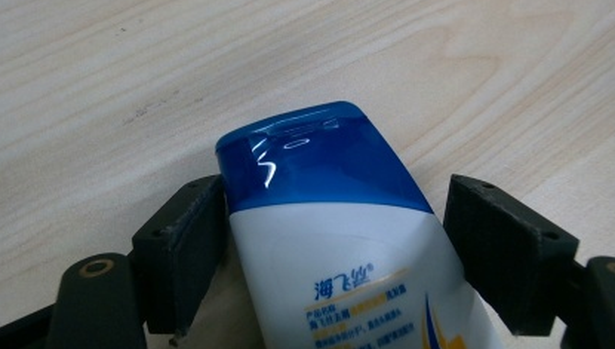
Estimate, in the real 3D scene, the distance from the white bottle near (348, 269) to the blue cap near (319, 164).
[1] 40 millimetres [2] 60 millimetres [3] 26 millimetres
3
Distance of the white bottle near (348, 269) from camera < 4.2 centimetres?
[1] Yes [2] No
2
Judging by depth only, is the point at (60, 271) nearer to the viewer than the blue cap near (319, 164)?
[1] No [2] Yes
1
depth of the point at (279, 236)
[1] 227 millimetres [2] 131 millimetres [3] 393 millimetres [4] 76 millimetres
4
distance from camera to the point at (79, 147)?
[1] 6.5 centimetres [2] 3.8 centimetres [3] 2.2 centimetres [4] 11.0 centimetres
4
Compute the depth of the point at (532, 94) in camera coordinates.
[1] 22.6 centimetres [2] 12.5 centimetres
2
